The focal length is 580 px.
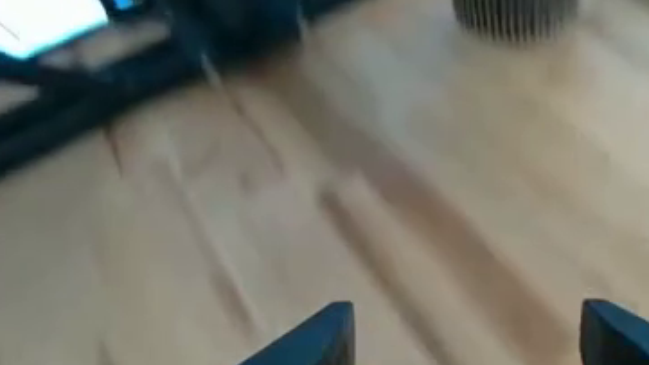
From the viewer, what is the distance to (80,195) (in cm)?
57.7

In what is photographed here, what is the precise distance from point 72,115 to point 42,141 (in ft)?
0.123

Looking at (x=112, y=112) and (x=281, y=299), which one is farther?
(x=112, y=112)

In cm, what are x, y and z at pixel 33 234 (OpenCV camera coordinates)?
(-25.4, 4.8, 56.0)

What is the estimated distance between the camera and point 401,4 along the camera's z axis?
644 millimetres

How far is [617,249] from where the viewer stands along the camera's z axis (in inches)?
15.32

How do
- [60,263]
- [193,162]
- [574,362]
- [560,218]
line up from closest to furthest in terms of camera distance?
[574,362], [560,218], [60,263], [193,162]

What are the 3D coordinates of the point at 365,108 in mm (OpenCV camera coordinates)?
(41, -68, 552)

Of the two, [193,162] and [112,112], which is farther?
[112,112]

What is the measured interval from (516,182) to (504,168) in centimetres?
1.9

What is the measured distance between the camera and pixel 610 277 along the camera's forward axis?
1.237 feet

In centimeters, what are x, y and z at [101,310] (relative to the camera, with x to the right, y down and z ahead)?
(-17.2, 10.1, 48.2)

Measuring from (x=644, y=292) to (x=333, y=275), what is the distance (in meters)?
0.224

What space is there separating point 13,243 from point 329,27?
1.206 feet

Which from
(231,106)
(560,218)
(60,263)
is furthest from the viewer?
(231,106)

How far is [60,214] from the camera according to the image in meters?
0.567

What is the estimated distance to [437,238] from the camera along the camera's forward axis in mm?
438

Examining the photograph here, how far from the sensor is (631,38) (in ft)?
1.706

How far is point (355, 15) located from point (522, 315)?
399 millimetres

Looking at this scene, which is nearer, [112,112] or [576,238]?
[576,238]

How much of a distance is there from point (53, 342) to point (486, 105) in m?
0.403

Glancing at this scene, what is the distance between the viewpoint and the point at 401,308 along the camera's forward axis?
16.10 inches

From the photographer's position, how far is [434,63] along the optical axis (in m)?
0.570
